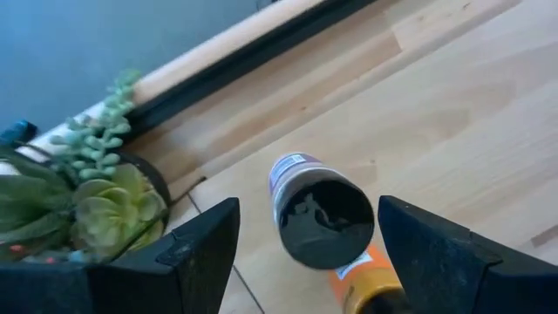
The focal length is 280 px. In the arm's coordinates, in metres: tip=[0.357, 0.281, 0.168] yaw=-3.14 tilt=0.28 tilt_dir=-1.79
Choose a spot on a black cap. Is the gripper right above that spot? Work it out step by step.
Black cap: pixel (324, 217)
Spot straight below the gripper: (301, 199)
Error right in the picture ≈ 0.011 m
Error up in the picture ≈ -0.007 m
Picture right, in the arm's axes = (cos(yaw), sin(yaw)) = (cos(-3.14), sin(-3.14)) = (-1.000, -0.002)
Picture up, in the arm's axes = (-sin(yaw), cos(yaw)) = (0.002, -1.000)
Move = error right × picture right + error up × picture up = 0.011 × (-1.000, -0.002) + (-0.007) × (0.002, -1.000) = (-0.011, 0.007) m
New position = tip + move = (0.357, 0.281) + (-0.011, 0.007) = (0.346, 0.288) m
Length of the move = √((-0.011)² + 0.007²) = 0.013 m
Lined up (within 0.02 m)? 0.013 < 0.02, so yes
